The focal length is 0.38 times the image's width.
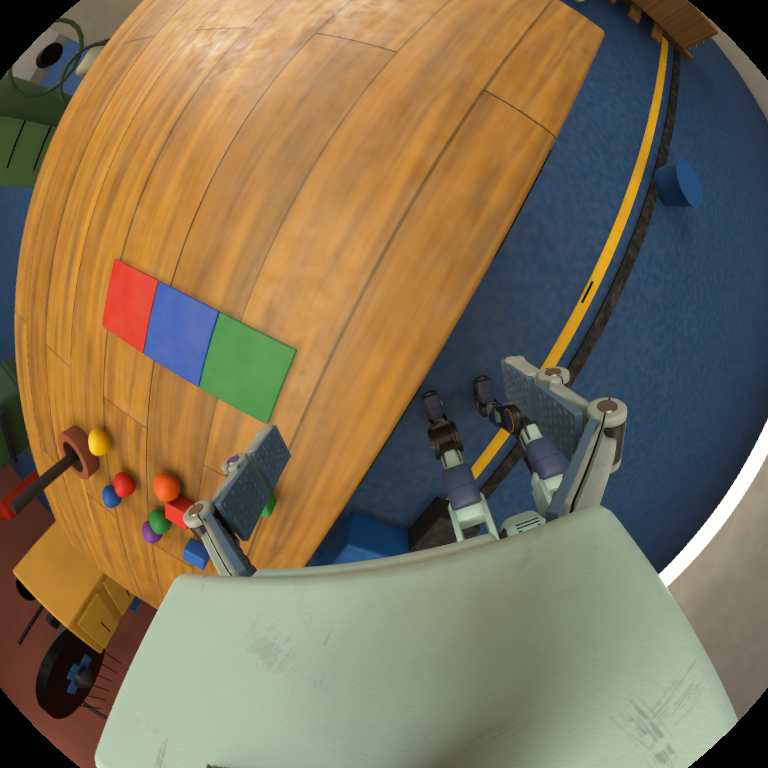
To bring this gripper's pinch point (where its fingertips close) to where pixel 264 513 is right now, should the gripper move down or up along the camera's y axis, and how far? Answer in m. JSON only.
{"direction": "down", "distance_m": 0.203}

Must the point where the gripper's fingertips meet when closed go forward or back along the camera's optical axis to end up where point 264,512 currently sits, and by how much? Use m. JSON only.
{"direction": "forward", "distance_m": 0.267}

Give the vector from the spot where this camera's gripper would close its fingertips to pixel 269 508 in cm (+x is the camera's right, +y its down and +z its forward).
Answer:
(-19.7, 19.4, 27.3)

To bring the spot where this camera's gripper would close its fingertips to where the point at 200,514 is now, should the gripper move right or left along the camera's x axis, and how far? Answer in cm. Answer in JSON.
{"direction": "left", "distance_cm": 7.9}

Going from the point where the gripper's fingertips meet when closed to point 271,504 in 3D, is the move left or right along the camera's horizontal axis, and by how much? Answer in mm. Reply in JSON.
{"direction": "left", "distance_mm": 197}

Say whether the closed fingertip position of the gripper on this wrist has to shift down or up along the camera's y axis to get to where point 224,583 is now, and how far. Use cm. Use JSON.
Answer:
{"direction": "down", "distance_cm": 2.4}

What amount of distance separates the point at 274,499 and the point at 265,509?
0.114 ft

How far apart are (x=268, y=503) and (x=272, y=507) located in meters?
0.017

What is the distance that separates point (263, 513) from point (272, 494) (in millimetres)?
39

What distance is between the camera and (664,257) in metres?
1.050

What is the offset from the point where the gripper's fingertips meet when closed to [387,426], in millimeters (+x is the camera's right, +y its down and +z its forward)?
(2, 46, 259)

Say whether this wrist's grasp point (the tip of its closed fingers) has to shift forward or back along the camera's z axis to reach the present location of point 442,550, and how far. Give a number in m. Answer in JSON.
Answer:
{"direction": "back", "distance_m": 0.121}

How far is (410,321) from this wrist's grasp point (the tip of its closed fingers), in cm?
23.0

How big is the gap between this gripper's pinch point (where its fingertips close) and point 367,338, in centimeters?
22.9

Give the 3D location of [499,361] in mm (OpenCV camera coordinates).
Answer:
(531, -103, 1284)

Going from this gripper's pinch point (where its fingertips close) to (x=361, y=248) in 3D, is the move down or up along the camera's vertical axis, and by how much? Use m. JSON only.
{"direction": "up", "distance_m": 0.186}

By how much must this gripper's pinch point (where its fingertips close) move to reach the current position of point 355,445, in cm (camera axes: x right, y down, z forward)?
(-4.6, 7.7, 27.0)

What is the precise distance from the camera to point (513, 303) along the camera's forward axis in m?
1.191

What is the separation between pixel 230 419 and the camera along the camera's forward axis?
16.79 inches

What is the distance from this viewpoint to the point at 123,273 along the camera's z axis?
33.2 centimetres
